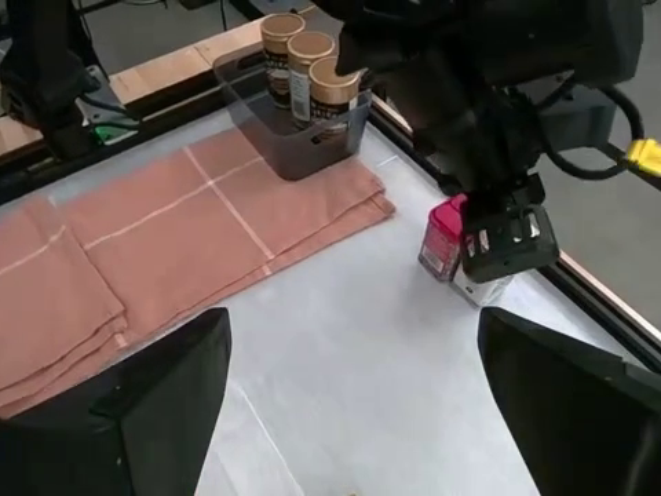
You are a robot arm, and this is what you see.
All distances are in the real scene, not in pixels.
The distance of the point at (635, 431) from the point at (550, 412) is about 1.9 centimeters.
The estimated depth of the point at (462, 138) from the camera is 27.5 centimeters.
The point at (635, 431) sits 6.2 centimeters from the camera.
